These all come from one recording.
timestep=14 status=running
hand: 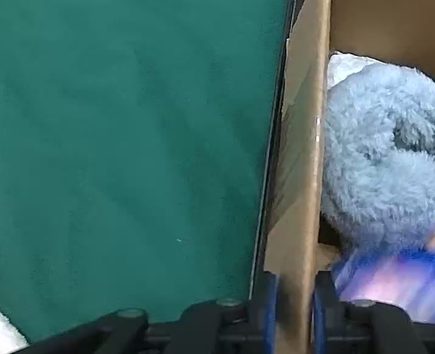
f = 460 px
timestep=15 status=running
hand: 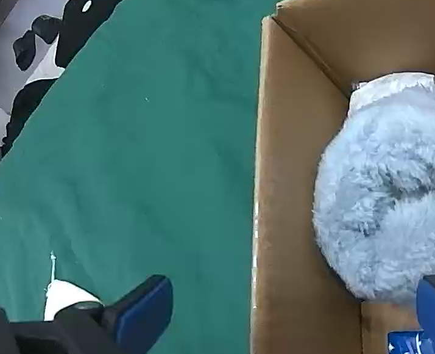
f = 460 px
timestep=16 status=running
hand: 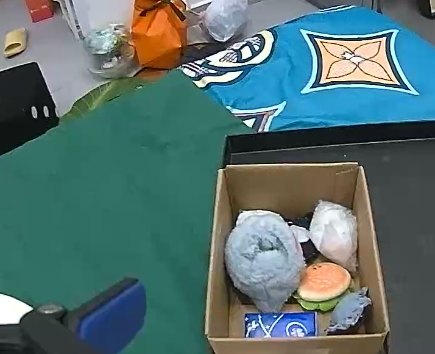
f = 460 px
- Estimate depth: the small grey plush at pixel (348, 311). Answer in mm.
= 388
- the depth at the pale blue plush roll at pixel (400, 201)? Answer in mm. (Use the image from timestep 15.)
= 158
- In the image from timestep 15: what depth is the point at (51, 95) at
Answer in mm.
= 554
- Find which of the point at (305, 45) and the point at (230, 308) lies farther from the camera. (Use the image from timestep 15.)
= point at (230, 308)
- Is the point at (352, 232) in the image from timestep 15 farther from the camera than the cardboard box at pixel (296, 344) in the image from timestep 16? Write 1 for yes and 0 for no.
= 0
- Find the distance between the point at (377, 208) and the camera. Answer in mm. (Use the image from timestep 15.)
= 159
